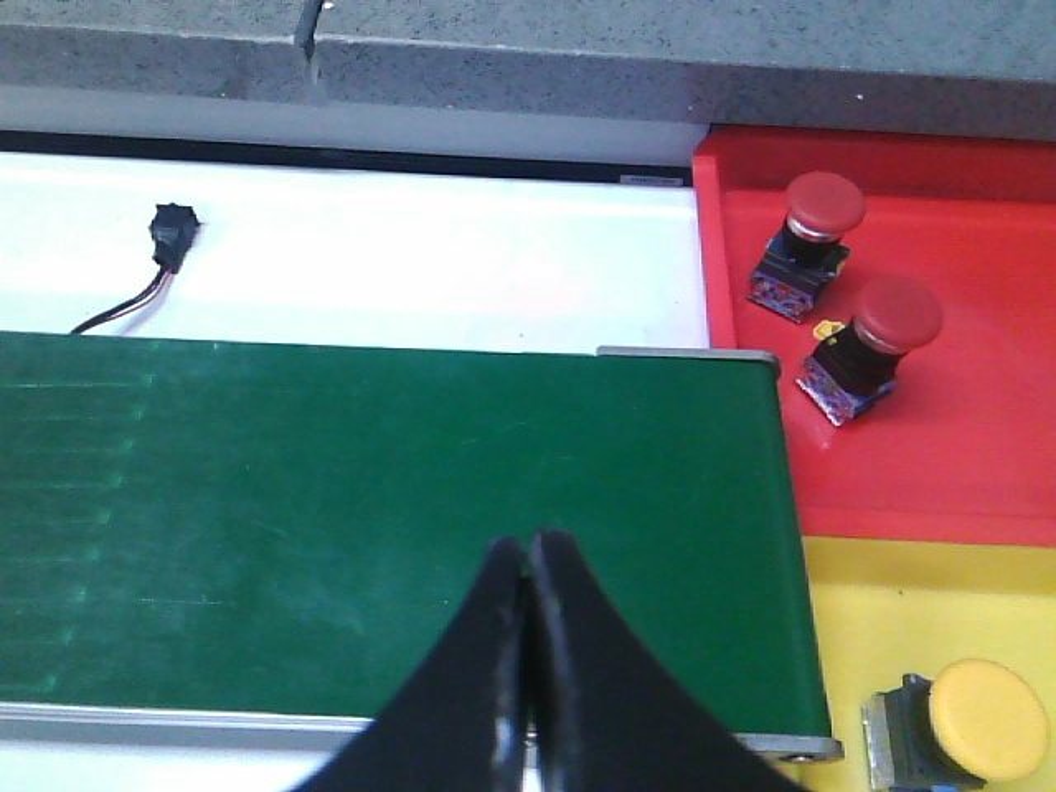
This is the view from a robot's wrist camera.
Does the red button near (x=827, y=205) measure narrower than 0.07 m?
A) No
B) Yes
B)

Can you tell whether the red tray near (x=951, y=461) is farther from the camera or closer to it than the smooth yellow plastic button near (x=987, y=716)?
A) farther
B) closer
A)

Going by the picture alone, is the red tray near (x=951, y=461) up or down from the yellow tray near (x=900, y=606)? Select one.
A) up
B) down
A)

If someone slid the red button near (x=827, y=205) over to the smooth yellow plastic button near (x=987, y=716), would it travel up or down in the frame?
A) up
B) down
B)

